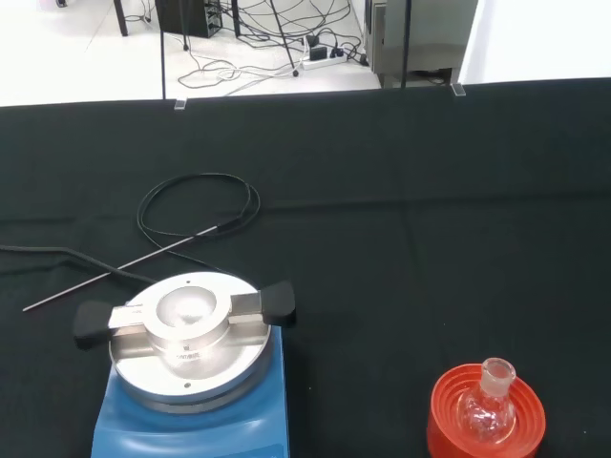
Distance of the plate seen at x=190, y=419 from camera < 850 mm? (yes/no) yes
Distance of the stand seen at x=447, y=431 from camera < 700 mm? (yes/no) yes
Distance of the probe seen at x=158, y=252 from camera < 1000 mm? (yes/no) yes
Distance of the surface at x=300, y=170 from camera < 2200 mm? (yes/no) yes
